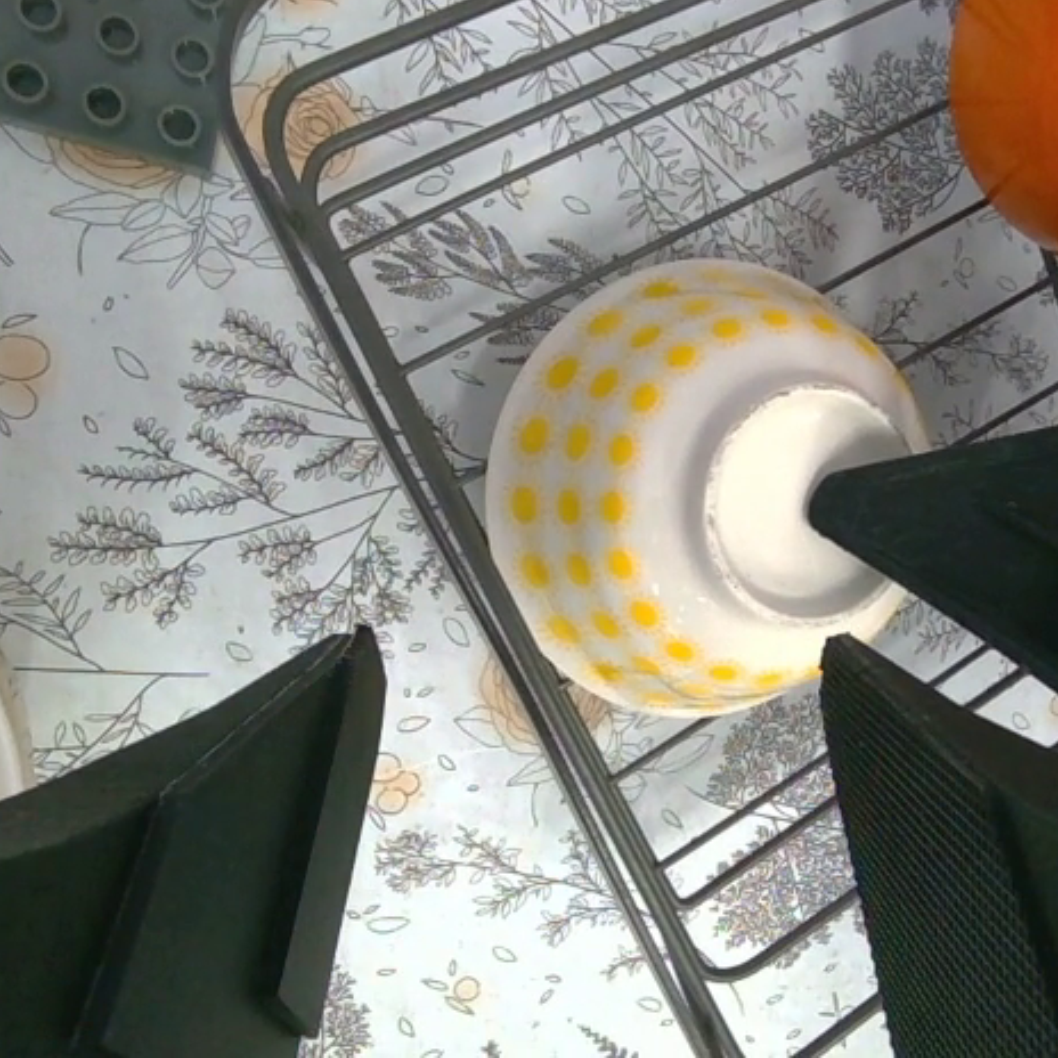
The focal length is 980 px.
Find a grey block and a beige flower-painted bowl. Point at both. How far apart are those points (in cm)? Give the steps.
Grey block: at (62, 49), depth ≈ 22.0 cm
Beige flower-painted bowl: at (701, 395), depth ≈ 20.6 cm
Gap in the image plane ≈ 16.4 cm
Depth gap = 22.0 − 20.6 = 1.4 cm
Straight-line distance = √(gap in the image plane² + depth gap²) = √(16.4² + 1.4²) = 16.5 cm
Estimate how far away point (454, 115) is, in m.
0.257
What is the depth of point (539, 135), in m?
0.264
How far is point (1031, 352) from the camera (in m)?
0.323
